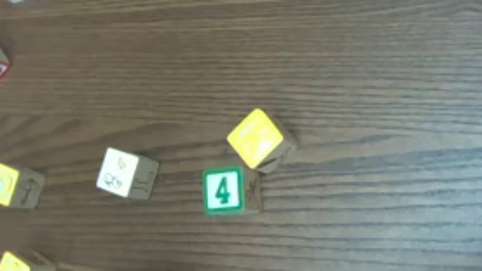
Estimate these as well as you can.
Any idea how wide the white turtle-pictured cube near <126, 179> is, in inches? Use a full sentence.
Width-wise, the white turtle-pictured cube near <126, 179> comes in at 1.6 in.
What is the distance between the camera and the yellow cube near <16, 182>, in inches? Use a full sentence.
From the viewpoint of this photo, the yellow cube near <16, 182> is 17.8 in away.
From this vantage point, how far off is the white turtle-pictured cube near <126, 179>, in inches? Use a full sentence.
The distance between the lens and the white turtle-pictured cube near <126, 179> is 16.1 in.
